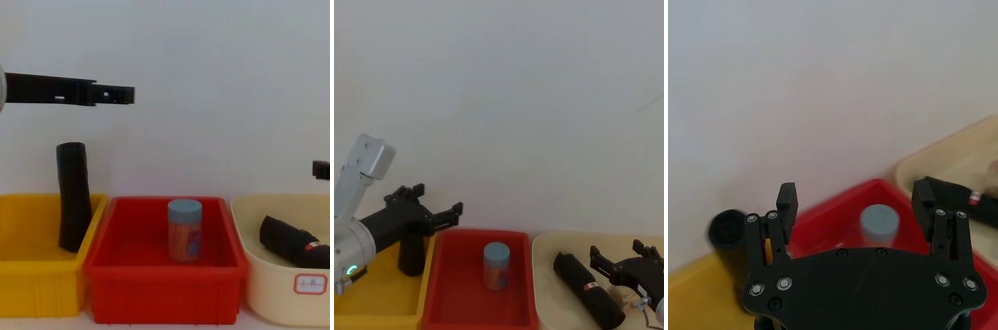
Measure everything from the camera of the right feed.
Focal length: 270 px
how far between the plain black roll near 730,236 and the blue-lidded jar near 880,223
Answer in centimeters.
Around 19 cm, point to point.
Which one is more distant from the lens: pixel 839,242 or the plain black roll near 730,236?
Pixel 839,242 is deeper.
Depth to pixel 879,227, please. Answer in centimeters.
Roughly 35 cm from the viewpoint.
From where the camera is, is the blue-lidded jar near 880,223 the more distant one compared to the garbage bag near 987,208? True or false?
False.
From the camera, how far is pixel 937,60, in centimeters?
It's roughly 39 cm from the lens.
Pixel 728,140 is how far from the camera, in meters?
The depth is 0.28 m.
